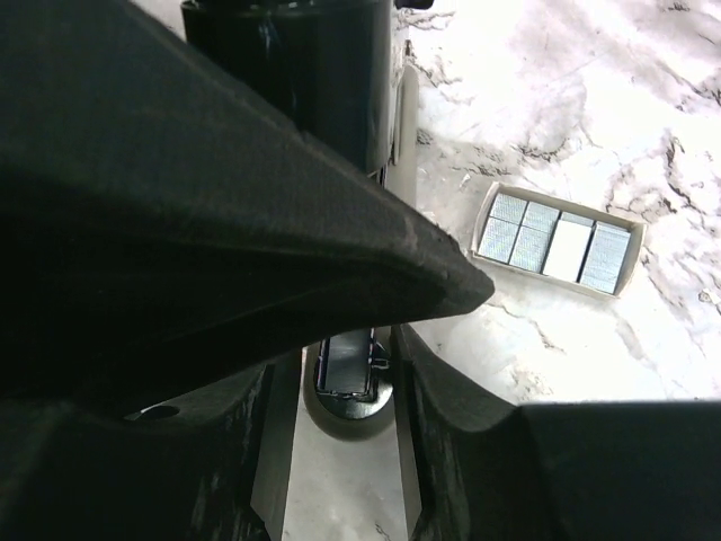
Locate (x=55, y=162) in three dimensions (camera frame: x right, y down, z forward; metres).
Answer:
(-0.017, -0.006, 0.024)

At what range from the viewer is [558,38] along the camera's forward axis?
188 millimetres

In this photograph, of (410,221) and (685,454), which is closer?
(685,454)

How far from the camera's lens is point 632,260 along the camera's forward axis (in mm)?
158

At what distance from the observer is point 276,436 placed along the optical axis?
0.348ft

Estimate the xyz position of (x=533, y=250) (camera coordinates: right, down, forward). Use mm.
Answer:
(66, -9, 171)

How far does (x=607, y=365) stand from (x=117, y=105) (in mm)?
183

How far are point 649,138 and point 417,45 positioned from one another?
0.344ft

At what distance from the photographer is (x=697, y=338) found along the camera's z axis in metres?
0.16

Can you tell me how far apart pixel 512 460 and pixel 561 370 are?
5.73 inches

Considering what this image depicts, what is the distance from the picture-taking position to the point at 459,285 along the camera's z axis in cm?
7.2

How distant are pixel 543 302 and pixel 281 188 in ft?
0.51

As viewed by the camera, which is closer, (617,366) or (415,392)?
(415,392)

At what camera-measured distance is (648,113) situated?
17.8 centimetres

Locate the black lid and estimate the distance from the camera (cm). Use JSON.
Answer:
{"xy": [304, 68], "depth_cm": 6.2}

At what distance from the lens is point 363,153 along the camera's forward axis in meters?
0.07

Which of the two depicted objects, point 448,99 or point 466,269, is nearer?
point 466,269

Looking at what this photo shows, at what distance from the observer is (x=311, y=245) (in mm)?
44

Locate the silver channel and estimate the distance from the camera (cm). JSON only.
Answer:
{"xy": [344, 361], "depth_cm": 11.8}
